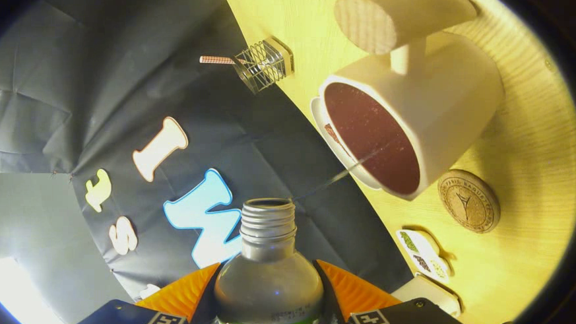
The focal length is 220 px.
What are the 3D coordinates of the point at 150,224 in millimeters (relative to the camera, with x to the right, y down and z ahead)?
(-528, 272, 682)

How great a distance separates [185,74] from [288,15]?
2.169ft

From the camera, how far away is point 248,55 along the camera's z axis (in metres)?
0.352

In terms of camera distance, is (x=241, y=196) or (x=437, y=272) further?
(x=241, y=196)

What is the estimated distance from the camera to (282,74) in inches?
14.88

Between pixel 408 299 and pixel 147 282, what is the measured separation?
3.274 ft

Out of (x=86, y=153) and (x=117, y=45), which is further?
(x=86, y=153)

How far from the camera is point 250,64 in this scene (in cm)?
34.6

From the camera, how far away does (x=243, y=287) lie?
8.6 cm

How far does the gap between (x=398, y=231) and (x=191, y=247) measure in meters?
0.645

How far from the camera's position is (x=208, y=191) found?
2.127ft

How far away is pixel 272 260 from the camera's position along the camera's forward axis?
3.78 inches

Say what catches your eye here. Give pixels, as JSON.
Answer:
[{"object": "white cup", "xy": [421, 123]}]

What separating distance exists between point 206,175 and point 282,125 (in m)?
0.299

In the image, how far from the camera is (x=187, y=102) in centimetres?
70.7

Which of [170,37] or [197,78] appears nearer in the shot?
[170,37]

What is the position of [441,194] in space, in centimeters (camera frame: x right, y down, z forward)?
(18.7, 4.1, 21.1)

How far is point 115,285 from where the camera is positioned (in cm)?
71.1
